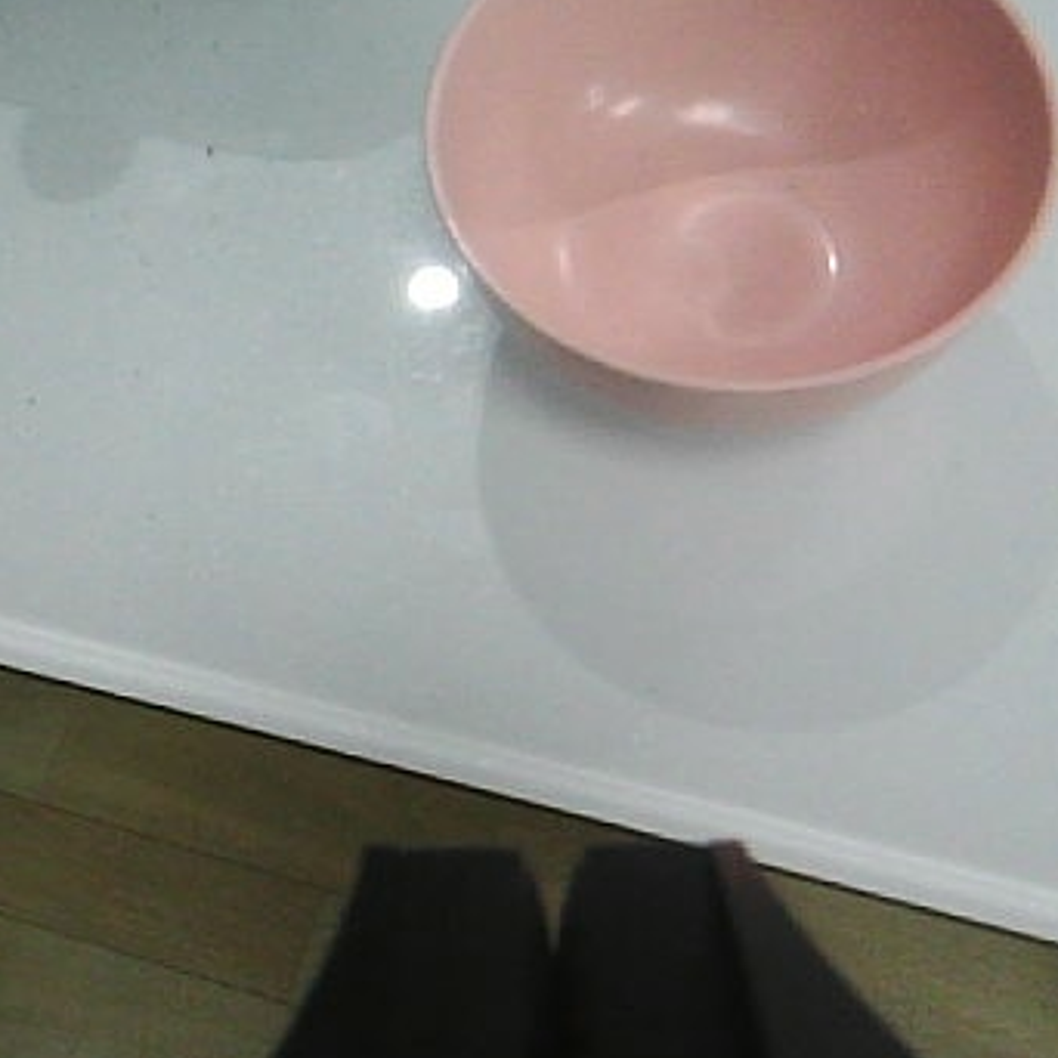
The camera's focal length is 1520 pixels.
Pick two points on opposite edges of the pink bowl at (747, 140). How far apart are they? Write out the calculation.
Actual span ≈ 13.2 cm
Edge pixels: (428, 140), (1053, 140)
Span in pixels = 1053 − 428 = 625 px
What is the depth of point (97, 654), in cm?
34.4
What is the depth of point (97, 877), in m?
1.112
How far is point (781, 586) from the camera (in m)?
0.345
